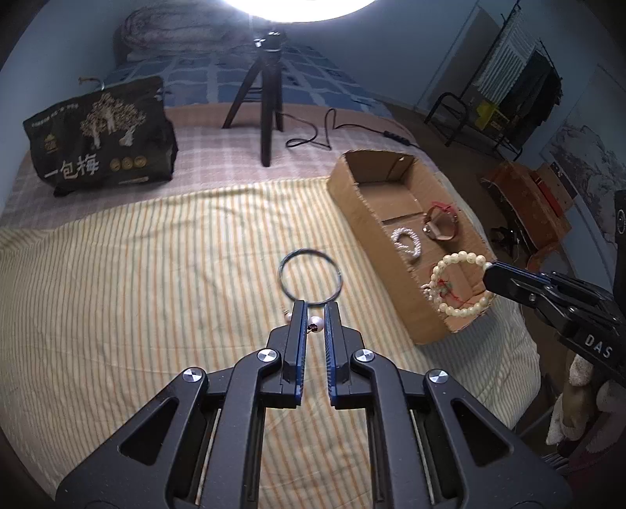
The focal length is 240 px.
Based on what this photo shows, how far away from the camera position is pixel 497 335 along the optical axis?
288 millimetres

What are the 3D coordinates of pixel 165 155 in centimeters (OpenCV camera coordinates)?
(-18.8, -11.6, 24.9)

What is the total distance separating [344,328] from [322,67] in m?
1.103

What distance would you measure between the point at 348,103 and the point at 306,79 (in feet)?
0.648

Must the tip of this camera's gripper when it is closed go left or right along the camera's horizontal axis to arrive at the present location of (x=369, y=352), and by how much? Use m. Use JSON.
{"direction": "right", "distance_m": 0.021}

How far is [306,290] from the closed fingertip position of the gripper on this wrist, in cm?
12.5

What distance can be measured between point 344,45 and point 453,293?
5.617ft

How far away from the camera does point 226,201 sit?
28.4 centimetres

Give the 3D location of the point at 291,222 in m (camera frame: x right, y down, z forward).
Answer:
(-0.027, -0.029, 0.296)

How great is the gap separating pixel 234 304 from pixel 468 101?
8.561ft

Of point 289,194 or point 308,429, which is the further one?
point 289,194

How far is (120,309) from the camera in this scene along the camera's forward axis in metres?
0.179

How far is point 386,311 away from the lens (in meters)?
0.267

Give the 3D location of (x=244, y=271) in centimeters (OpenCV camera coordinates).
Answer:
(-7.2, 2.6, 24.6)

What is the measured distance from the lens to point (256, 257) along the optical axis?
0.259 meters

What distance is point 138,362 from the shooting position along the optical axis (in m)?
0.162

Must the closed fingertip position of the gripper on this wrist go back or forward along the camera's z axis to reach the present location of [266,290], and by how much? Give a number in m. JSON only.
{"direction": "forward", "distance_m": 0.112}

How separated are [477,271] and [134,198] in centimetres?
50.6

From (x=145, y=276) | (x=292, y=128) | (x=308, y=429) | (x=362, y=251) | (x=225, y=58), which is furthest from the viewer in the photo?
(x=225, y=58)

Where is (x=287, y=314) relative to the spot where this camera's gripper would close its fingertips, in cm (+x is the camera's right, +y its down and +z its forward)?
(-2.5, 3.2, 10.0)

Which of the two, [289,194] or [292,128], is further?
[292,128]

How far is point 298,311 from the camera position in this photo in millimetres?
109

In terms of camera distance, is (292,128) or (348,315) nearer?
(348,315)

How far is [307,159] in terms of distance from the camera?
383 mm

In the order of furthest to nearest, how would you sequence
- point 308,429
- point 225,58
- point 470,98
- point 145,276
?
point 470,98, point 225,58, point 145,276, point 308,429

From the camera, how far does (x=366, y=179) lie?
0.372 m

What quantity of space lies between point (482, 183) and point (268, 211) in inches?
69.69
